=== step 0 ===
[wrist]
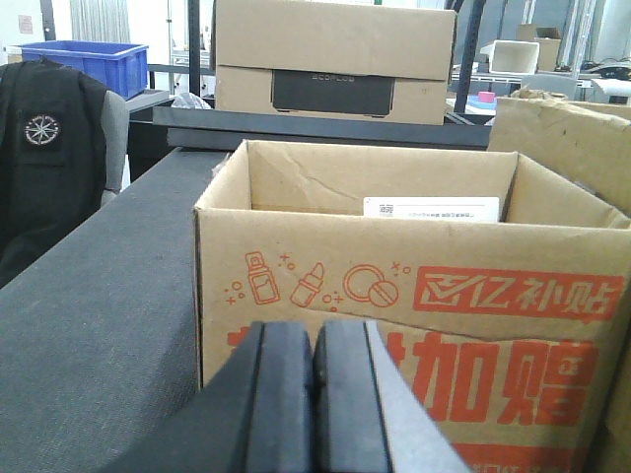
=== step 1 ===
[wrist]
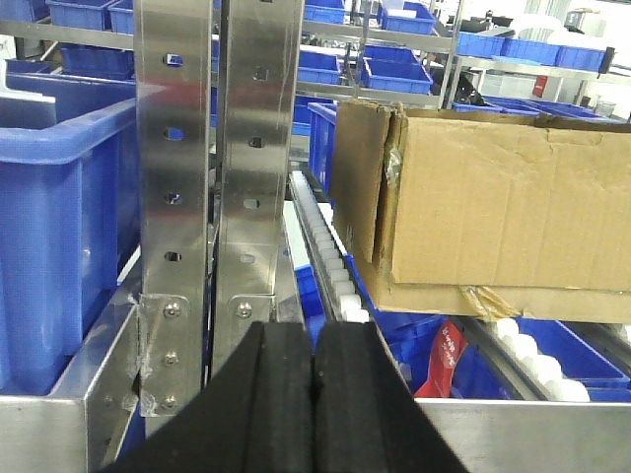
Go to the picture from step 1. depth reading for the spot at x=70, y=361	31.8 centimeters
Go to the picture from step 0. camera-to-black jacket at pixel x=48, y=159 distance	109.3 centimeters
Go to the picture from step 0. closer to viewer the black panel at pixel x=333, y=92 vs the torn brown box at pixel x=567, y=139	The torn brown box
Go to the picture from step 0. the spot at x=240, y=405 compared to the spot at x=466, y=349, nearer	The spot at x=240, y=405
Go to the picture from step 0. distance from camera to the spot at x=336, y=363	8.4 centimeters
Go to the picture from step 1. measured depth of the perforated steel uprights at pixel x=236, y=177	35.9 centimeters
